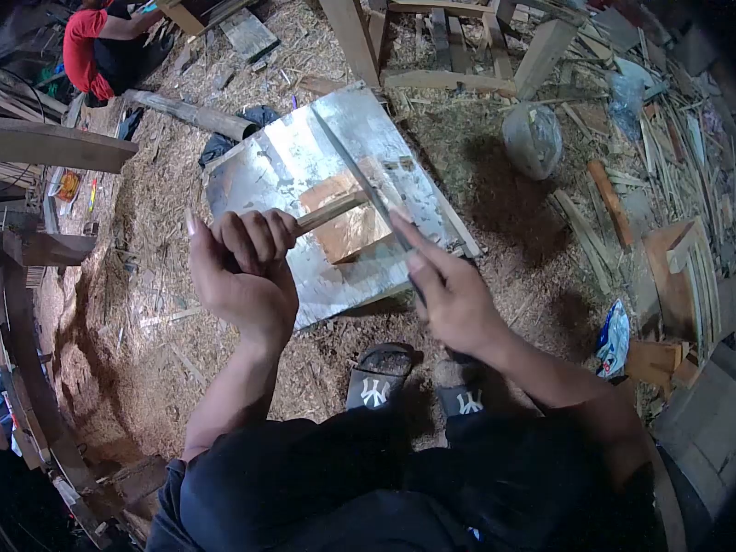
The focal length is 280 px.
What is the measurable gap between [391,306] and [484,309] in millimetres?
304

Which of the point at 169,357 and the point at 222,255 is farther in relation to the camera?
the point at 169,357

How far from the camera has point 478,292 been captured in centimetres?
25.1

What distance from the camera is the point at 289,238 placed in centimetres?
22.6

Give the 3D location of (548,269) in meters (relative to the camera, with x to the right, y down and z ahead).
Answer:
(0.375, -0.015, 0.499)

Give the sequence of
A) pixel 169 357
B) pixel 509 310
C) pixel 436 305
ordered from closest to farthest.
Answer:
pixel 436 305, pixel 509 310, pixel 169 357

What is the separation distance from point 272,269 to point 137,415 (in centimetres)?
101.9

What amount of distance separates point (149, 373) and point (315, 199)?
0.89 meters

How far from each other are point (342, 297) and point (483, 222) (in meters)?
0.33

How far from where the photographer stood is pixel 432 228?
369 mm

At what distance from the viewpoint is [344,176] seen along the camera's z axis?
34.5 cm

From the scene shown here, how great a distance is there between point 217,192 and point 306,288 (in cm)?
21.7

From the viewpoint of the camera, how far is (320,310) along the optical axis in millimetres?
376

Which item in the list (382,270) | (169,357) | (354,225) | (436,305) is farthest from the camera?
(169,357)

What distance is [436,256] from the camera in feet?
0.88

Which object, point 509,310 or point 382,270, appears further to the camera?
point 509,310

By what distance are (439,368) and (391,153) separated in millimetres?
391

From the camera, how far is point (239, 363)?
22.9cm

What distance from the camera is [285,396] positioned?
58.4 cm

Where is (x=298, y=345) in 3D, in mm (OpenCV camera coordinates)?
(-152, 153, 592)

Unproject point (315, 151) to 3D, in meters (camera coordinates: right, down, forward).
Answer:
(-0.074, -0.184, 0.382)

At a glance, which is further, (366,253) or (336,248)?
(366,253)

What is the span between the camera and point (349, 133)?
1.236 ft
